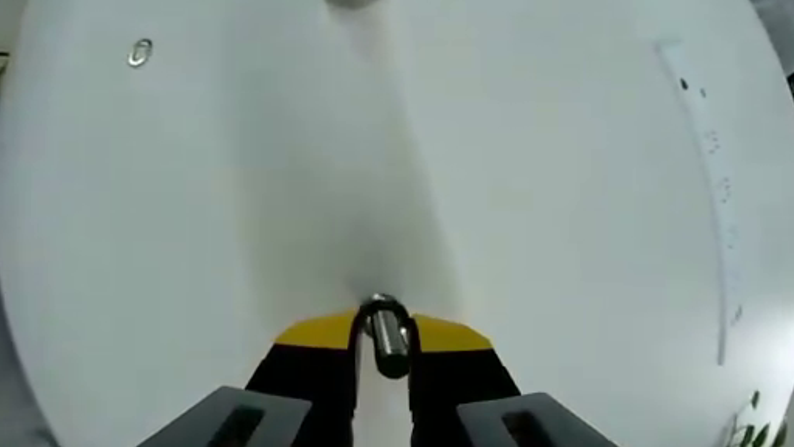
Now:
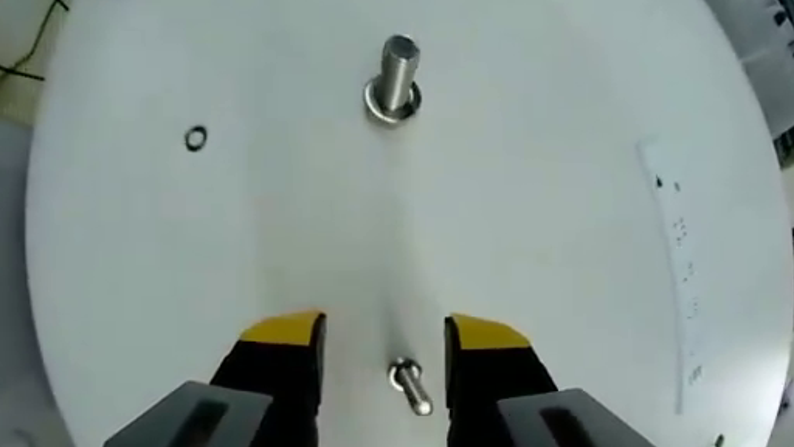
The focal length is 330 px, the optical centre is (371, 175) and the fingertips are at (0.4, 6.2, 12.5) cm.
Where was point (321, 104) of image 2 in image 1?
out of view
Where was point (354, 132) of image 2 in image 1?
[316, 17]
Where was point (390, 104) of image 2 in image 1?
out of view
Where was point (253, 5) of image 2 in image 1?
out of view
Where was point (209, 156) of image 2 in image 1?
[157, 66]
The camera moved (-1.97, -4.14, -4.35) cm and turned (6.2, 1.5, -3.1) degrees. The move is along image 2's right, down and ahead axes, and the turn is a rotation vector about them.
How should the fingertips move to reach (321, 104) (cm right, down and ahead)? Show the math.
Same point in image 1: out of view, so can't triangulate
Depth by eye: about 21.7 cm
Right of the camera: about -3.4 cm
Down from the camera: about -4.8 cm
Offset = (right, down, depth) - fingertips = (-3.4, -4.8, 21.7) - (0.4, 6.2, 12.5) = (-3.8, -11.0, 9.2) cm
Is that point where the fingertips would close? no
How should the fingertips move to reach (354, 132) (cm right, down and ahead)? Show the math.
Same point in image 1: (316, 17)
Lens distortion: too large to triangulate
Depth by eye: about 21.2 cm
Right of the camera = (x - centre x) * depth / focal length = (354 - 371) * 21.2 / 330 = -1.1 cm
Down from the camera = (y - centre y) * depth / focal length = (132 - 175) * 21.2 / 330 = -2.8 cm
Offset = (right, down, depth) - fingertips = (-1.1, -2.8, 21.2) - (0.4, 6.2, 12.5) = (-1.5, -9.0, 8.7) cm
Is that point where the fingertips would close? no
